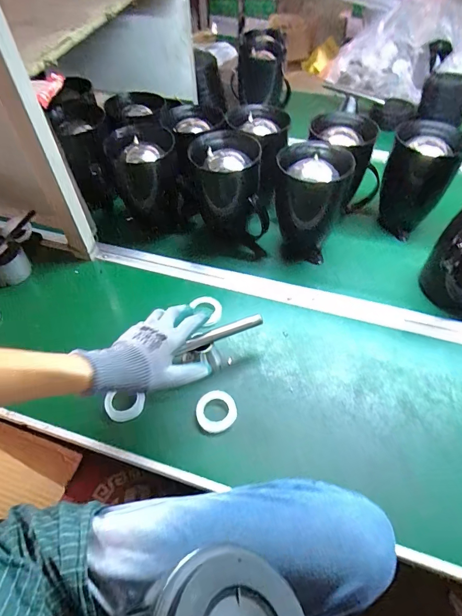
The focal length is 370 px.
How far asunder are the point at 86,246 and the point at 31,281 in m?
0.127

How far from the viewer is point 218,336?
1.829ft

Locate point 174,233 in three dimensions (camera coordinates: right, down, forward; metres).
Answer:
(-0.126, -0.168, 0.826)

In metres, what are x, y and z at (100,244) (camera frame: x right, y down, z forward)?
(-0.268, -0.130, 0.750)

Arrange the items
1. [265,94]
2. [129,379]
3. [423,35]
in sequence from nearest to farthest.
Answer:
[129,379]
[265,94]
[423,35]

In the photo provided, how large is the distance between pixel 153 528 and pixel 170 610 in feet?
0.431

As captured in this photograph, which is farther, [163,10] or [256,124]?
[163,10]

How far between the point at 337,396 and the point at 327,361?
0.059 meters

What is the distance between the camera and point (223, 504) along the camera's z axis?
381 millimetres

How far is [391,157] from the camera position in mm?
731

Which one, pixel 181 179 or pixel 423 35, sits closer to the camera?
pixel 181 179

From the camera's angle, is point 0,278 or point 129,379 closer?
point 129,379

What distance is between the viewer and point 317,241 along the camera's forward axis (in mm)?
723

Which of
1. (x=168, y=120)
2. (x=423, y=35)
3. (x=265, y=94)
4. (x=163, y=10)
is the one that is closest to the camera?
(x=168, y=120)

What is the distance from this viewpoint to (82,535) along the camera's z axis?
378 mm

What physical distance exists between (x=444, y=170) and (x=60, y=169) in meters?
0.693

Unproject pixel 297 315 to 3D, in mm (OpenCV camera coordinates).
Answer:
(120, 13, 661)

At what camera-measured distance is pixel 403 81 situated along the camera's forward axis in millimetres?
1635

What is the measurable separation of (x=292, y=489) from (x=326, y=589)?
8.7 centimetres

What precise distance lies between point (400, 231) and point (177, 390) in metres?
0.571

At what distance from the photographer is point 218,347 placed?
24.14 inches

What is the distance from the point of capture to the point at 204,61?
1142 millimetres

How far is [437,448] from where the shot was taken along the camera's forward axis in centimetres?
51.7
